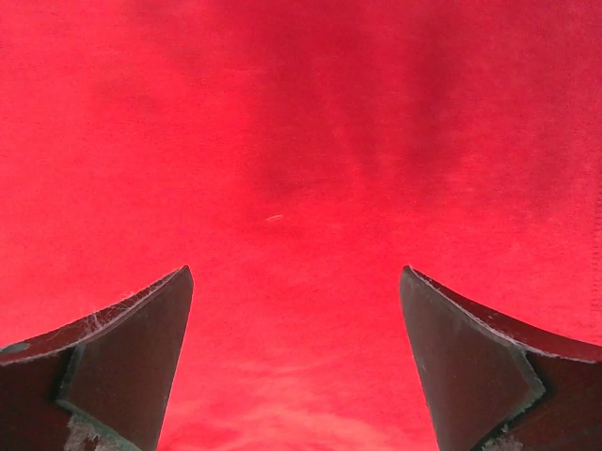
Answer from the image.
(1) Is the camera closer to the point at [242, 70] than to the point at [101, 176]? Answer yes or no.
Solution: Yes.
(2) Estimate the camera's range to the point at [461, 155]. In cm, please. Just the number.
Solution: 16
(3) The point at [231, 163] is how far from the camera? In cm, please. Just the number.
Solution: 18
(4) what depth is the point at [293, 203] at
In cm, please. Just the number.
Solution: 18
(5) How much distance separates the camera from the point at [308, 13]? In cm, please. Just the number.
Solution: 14
